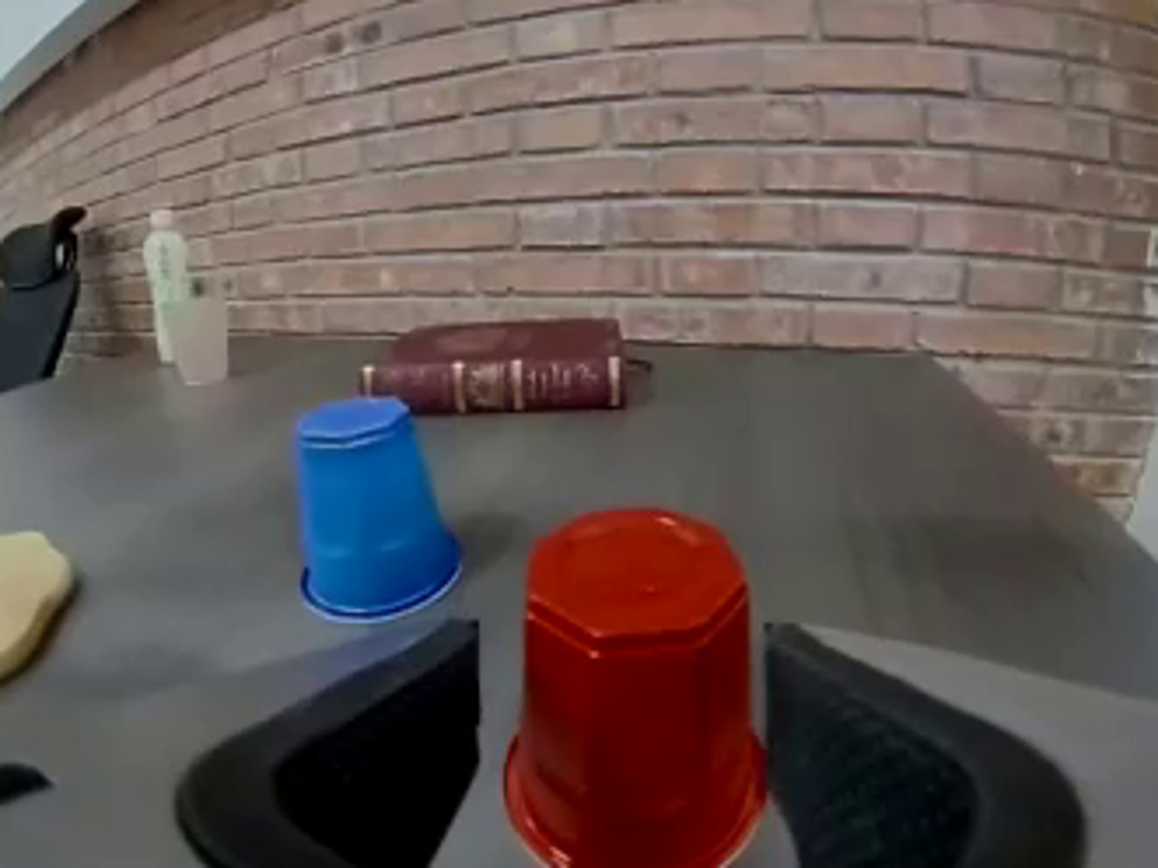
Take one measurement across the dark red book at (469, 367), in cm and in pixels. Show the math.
Real size ≈ 21.9 cm
Edge pixels: (361, 372), (623, 362)
Size in pixels = sqrt((623 - 361)^2 + (372 - 362)^2) = 262 px
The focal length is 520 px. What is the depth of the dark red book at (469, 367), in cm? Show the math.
Depth = focal length * real size / size in pixels = 520 * 21.9 / 262 = 43.5 cm
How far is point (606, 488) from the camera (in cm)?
30.5
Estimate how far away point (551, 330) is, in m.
0.514
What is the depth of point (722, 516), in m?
0.270
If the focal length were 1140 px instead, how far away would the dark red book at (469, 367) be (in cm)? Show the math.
Depth = focal length * real size / size in pixels = 1140 * 21.9 / 262 = 95.3 cm
